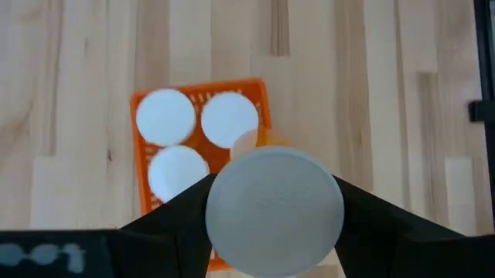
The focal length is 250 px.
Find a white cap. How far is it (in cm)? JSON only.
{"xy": [275, 203], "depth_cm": 8.1}
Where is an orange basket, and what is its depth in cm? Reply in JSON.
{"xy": [250, 87], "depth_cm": 21.4}
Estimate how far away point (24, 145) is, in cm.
24.8
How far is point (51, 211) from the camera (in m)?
0.245
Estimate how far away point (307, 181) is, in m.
0.080
